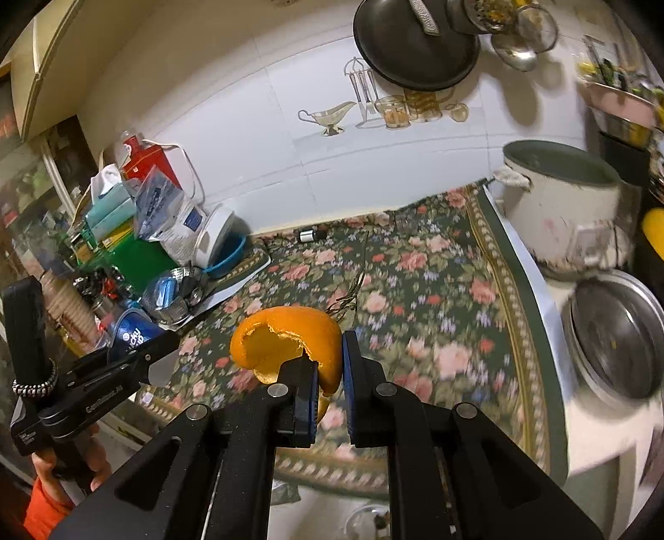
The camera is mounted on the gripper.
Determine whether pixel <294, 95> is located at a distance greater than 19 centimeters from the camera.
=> Yes.
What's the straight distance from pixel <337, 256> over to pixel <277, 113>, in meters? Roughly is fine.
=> 0.35 meters.
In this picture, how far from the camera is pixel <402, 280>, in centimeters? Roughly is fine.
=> 45 centimeters.
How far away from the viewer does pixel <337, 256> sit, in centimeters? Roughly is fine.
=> 57 centimeters.
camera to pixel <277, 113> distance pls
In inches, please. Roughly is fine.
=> 19 inches.
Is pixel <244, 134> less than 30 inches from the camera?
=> Yes.
